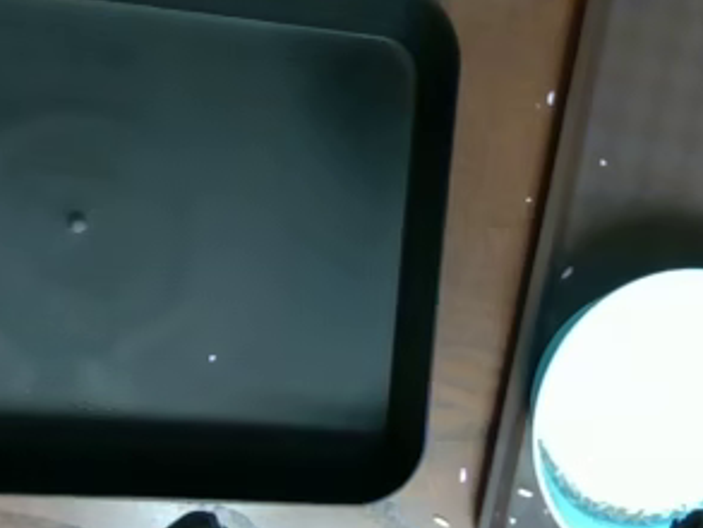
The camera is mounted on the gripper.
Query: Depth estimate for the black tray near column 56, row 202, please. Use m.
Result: I'd estimate 0.308 m.
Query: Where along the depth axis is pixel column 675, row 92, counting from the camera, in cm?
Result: Roughly 31.8 cm.
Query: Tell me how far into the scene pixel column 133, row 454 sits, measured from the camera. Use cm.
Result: 31.4 cm from the camera.
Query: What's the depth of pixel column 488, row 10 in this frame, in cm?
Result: Close to 31.3 cm.
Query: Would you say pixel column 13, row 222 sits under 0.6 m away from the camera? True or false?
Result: True
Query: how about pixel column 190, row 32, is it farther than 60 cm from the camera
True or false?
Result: False
